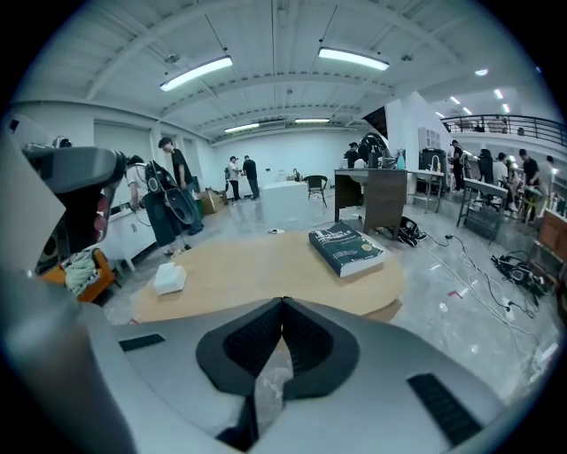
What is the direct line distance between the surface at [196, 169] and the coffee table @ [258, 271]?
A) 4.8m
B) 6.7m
A) 4.8m
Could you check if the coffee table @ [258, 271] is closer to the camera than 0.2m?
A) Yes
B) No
B) No
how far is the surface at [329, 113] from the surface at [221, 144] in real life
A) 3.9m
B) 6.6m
A) 3.9m
